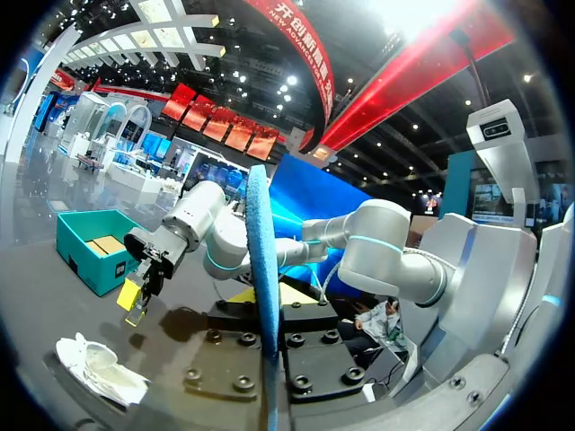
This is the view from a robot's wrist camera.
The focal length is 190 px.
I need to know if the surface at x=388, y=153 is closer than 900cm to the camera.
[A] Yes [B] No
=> A
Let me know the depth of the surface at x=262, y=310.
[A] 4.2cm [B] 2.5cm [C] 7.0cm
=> C
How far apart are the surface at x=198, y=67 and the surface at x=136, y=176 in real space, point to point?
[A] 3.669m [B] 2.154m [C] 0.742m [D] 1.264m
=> A
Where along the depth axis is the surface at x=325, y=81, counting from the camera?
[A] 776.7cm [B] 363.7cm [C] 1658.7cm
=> B
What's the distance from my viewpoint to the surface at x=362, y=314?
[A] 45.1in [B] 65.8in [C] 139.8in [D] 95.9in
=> B
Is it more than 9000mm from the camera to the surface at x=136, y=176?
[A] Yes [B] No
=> B
